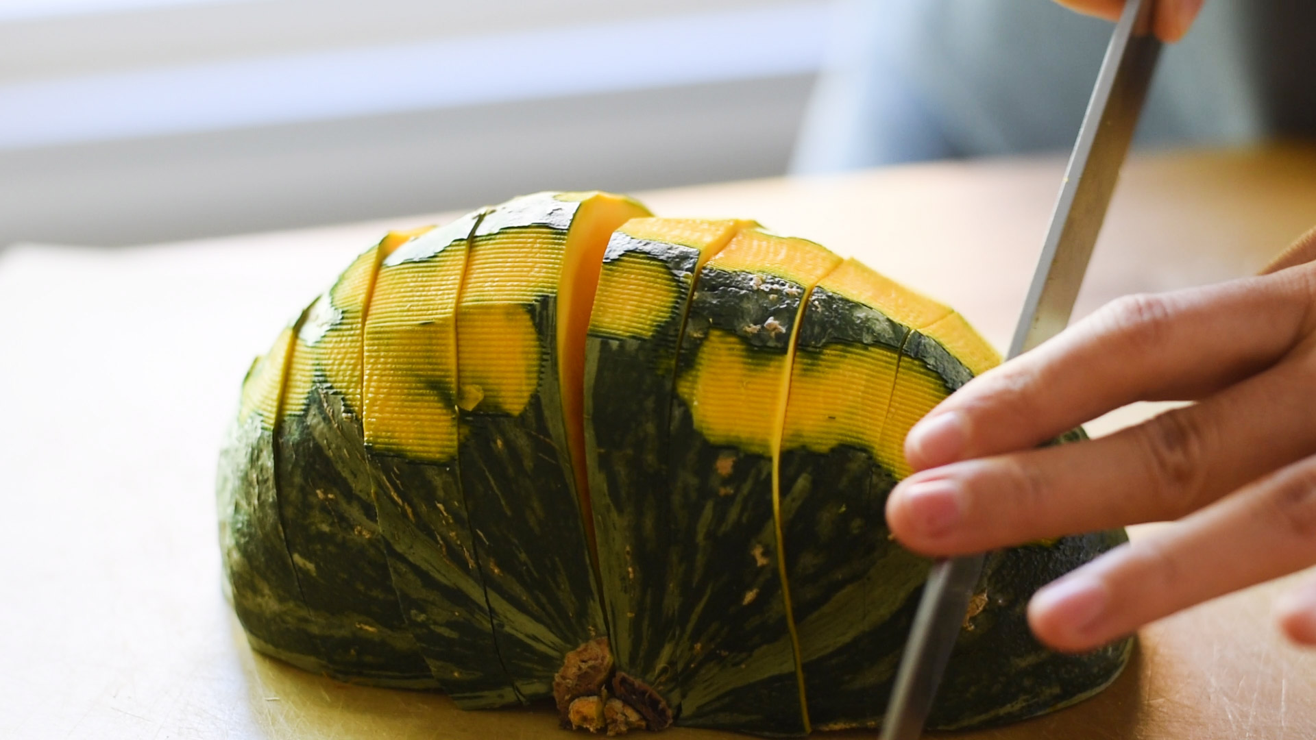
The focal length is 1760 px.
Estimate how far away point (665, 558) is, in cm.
32.6
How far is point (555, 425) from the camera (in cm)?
32.5
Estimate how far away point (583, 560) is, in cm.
33.0
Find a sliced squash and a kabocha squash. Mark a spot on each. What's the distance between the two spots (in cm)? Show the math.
Sliced squash: pixel (735, 486), depth ≈ 31.8 cm
Kabocha squash: pixel (619, 482), depth ≈ 32.3 cm
Gap in the image plane ≈ 2.1 cm
Depth gap = 32.3 − 31.8 = 0.5 cm
Distance = √(gap in the image plane² + depth gap²) = √(2.1² + 0.5²) = 2.2 cm
